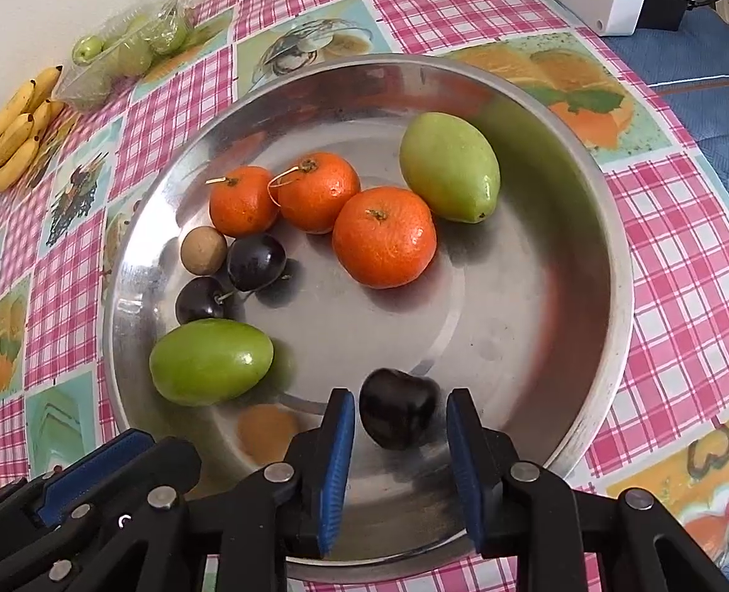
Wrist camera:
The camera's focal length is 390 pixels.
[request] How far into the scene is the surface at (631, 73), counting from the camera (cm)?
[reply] 16.7 centimetres
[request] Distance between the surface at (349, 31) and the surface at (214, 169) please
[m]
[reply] 0.148 metres
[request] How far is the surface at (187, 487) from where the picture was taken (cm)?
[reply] 10.6 centimetres
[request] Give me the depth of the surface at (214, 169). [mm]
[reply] 198 millimetres
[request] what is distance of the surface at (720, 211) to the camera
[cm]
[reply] 12.7 centimetres
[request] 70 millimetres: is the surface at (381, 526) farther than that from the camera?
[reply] yes
